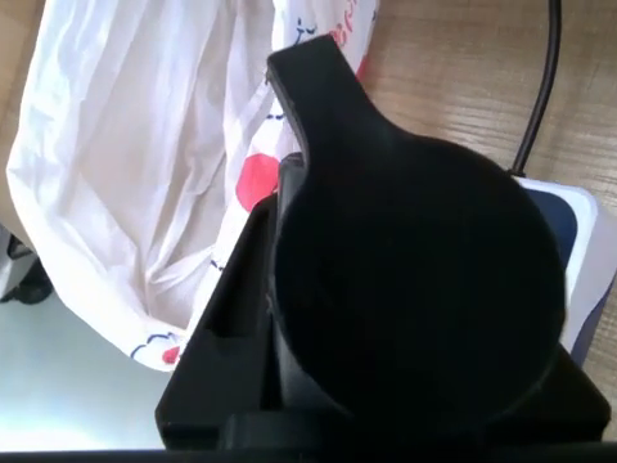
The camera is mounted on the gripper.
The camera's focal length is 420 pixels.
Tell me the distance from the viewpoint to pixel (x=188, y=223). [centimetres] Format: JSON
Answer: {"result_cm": 32.7}
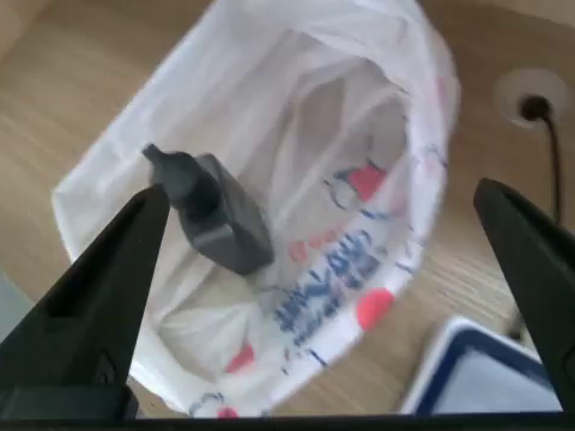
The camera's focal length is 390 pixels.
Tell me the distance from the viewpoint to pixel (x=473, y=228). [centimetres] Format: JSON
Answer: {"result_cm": 30.0}
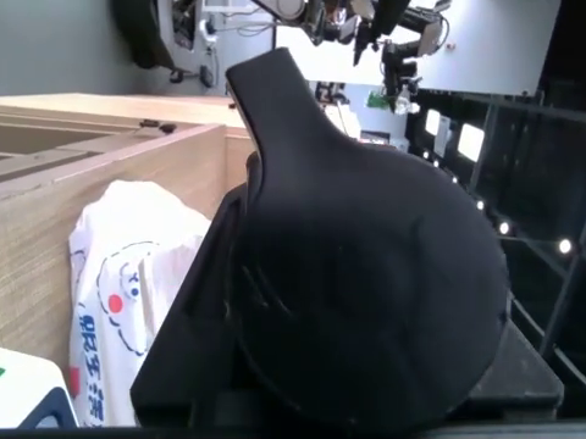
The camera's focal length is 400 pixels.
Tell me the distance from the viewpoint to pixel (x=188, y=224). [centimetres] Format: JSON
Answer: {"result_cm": 38.9}
